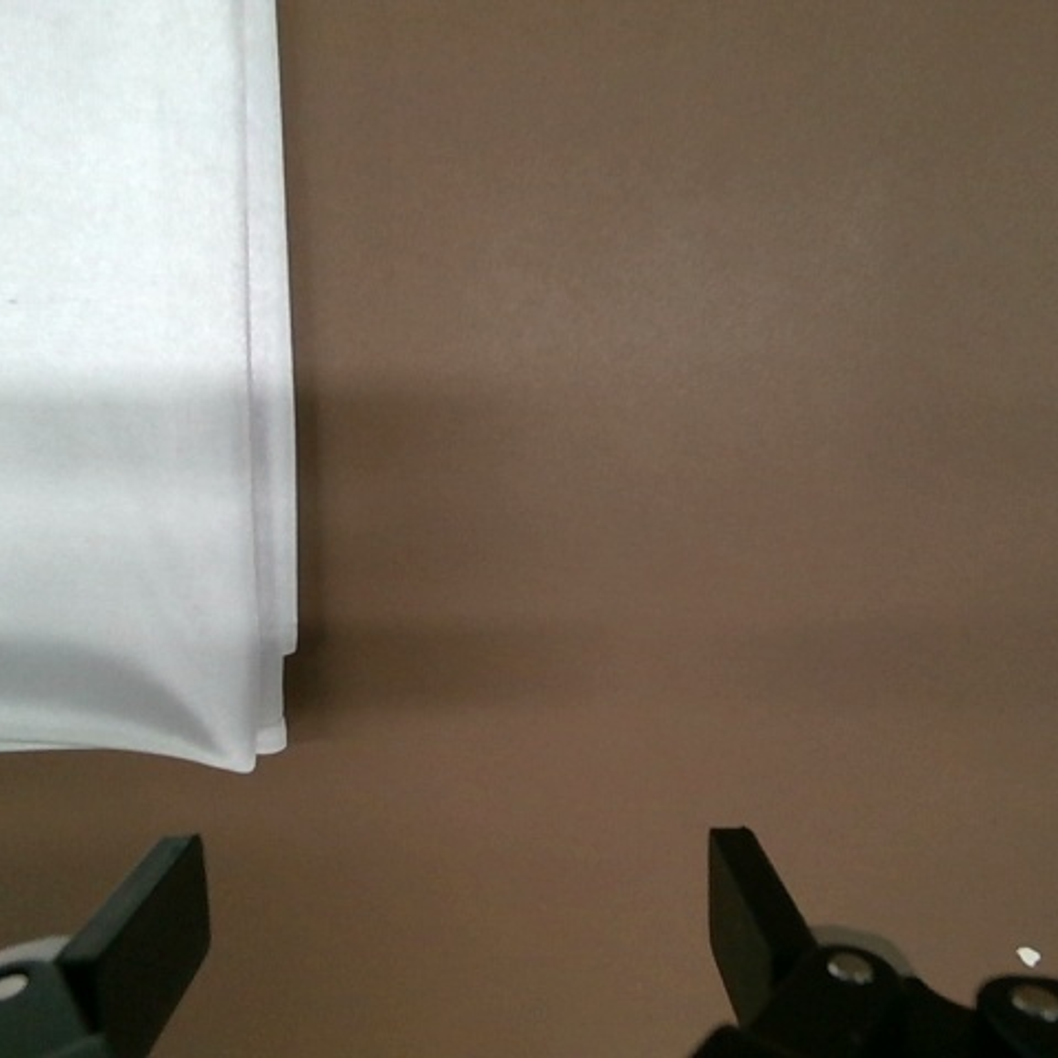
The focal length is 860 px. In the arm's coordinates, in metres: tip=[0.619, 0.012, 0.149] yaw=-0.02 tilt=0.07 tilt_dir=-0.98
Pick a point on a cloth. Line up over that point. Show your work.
Cloth: at (54, 446)
Where the gripper would land: (464, 622)
Gap right in the image ≈ -0.136 m
Gap up in the image ≈ 0.067 m
Image right, in the arm's axes = (cos(yaw), sin(yaw)) = (cos(-0.02), sin(-0.02)) = (1.000, -0.020)
Image up, in the arm's axes = (-sin(yaw), cos(yaw)) = (0.020, 1.000)
Move = gap right * image right + gap up * image up = -0.136 * (1.000, -0.020) + 0.067 * (0.020, 1.000) = (-0.135, 0.070) m
New position = tip + move = (0.619, 0.012) + (-0.135, 0.070) = (0.484, 0.082) m
Length of the move = sqrt((-0.135)^2 + 0.070^2) = 0.152 m
Already lined up (within 0.02 m)? 0.152 >= 0.02, so no
